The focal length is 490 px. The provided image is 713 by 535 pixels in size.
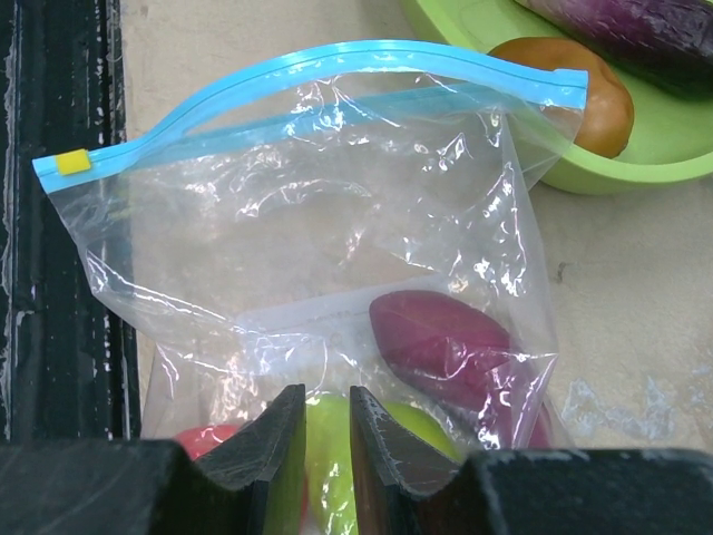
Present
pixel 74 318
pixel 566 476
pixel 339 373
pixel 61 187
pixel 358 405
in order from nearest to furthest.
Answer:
pixel 566 476 → pixel 358 405 → pixel 61 187 → pixel 339 373 → pixel 74 318

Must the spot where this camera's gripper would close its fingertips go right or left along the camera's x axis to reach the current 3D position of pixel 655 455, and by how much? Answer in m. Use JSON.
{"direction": "right", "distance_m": 0.030}

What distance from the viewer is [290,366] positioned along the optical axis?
27.3 cm

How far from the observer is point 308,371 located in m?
0.270

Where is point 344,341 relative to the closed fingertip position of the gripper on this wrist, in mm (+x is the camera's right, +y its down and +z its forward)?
(2, 4, 127)

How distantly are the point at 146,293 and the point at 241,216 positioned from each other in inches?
2.92

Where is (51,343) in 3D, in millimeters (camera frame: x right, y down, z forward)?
(-186, 47, 284)

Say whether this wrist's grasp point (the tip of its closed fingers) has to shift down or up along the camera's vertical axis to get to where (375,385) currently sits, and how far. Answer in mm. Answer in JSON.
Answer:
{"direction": "down", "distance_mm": 22}

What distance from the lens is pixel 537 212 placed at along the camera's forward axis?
0.291 meters

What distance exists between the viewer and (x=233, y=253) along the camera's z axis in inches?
11.41

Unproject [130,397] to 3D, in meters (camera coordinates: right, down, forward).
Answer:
(-0.134, 0.077, 0.278)

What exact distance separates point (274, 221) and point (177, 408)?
12.3 centimetres

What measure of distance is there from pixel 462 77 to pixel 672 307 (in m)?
0.188

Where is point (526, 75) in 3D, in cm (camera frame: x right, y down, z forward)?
(6.6, -7.5, 19.3)

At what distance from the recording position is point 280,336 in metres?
0.279

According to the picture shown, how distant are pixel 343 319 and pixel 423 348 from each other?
65mm

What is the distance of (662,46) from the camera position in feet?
0.879

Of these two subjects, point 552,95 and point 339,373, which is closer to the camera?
point 552,95

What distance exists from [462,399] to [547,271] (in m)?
0.108

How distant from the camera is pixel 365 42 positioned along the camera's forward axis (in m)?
0.174

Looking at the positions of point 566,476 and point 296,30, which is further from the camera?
point 296,30

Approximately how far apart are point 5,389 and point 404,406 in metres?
0.237

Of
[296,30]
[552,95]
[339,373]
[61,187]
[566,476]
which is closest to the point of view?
[566,476]

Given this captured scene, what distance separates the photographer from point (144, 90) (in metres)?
0.327

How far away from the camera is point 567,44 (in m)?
0.251

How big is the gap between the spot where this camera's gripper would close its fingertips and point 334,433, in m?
0.084

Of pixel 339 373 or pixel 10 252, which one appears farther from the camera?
pixel 10 252
